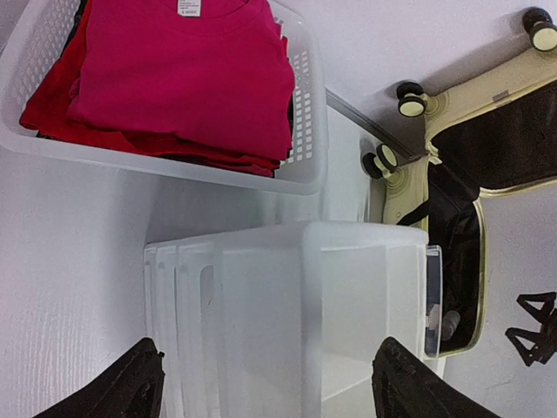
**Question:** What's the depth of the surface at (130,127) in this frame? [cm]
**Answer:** around 23.0 centimeters

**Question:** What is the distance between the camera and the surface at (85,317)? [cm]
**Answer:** around 25.5 centimeters

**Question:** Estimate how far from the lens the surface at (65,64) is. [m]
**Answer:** around 0.209 meters

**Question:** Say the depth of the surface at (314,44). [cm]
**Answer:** around 36.9 centimeters

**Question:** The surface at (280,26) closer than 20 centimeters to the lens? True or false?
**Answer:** false

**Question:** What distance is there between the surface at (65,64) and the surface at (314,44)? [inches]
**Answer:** around 12.2 inches

